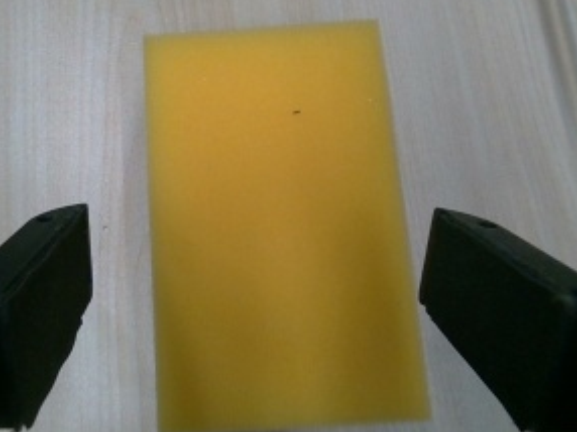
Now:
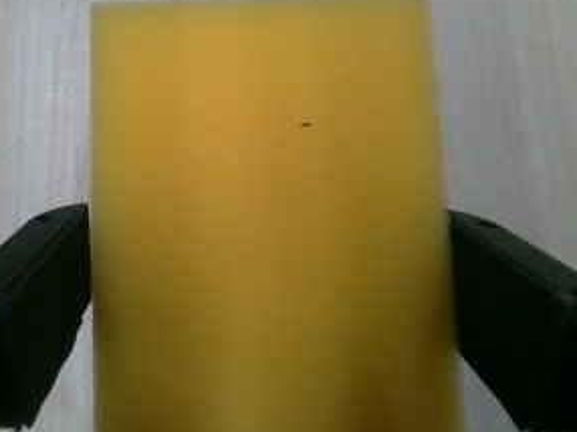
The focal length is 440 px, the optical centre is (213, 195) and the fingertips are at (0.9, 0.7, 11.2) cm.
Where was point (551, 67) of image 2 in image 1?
[484, 71]
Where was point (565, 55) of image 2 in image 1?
[495, 62]
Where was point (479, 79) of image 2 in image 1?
[429, 83]
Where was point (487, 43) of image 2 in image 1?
[434, 55]
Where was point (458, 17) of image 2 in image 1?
[412, 36]
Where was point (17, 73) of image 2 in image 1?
[77, 89]
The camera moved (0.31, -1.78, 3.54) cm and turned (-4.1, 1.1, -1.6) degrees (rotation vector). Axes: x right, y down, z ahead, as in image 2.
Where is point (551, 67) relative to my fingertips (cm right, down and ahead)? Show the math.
Same point in image 1: (484, 71)
Lens distortion: small
Corrected for the turn = (484, 71) rotated by (4.1, -1.1, 1.6) degrees = (482, 46)
Disparity in x = 482 - 551 = -69 px
Pixels from centre = 482 - 213 = 269 px
Depth = (focal length * move right - pixels from centre * move ahead) / disparity = (440 * 0.31 - 269 * 3.54) / (-69) = (136.4 - 952.26) / (-69) = -815.86 / (-69) = 11.8 cm
Right of the camera ≈ 9.2 cm
Down from the camera ≈ -3.5 cm
From the fingertips = (right, down, depth) - fingertips = (9.2, -3.5, 11.8) - (0.9, 0.7, 11.2) = (8.3, -4.2, 0.6) cm
Between the fingers? no
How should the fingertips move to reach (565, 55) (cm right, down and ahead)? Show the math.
Same point in image 1: (495, 62)
Lens distortion: small
Corrected for the turn = (495, 62) rotated by (4.1, -1.1, 1.6) degrees = (494, 37)
Disparity in x = 494 - 565 = -71 px
Pixels from centre = 494 - 213 = 281 px
Depth = (focal length * move right - pixels from centre * move ahead) / disparity = (440 * 0.31 - 281 * 3.54) / (-71) = (136.4 - 994.74) / (-71) = -858.34 / (-71) = 12.1 cm
Right of the camera = (x - centre x) * depth / focal length = (565 - 213) * 12.1 / 440 = 9.7 cm
Down from the camera = (y - centre y) * depth / focal length = (55 - 195) * 12.1 / 440 = -3.9 cm
From the fingertips = (right, down, depth) - fingertips = (9.7, -3.9, 12.1) - (0.9, 0.7, 11.2) = (8.8, -4.6, 0.9) cm
Between the fingers? no
